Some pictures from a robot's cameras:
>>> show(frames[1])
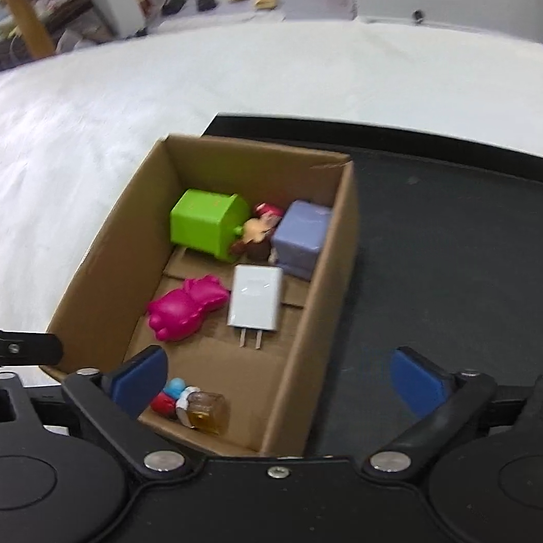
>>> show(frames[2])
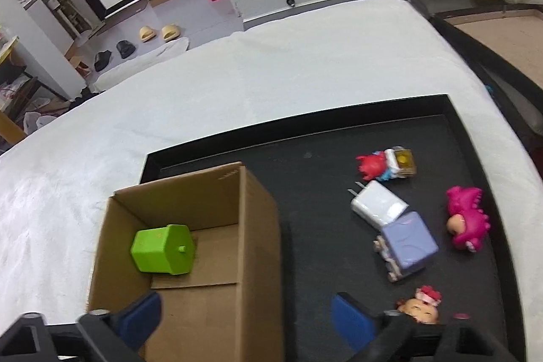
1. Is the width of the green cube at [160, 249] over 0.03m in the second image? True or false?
true
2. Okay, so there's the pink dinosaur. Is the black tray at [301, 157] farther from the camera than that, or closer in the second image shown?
farther
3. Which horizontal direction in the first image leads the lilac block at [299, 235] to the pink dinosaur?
left
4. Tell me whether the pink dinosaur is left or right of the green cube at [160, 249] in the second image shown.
right
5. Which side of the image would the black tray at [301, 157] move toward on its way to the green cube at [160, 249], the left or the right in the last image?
left
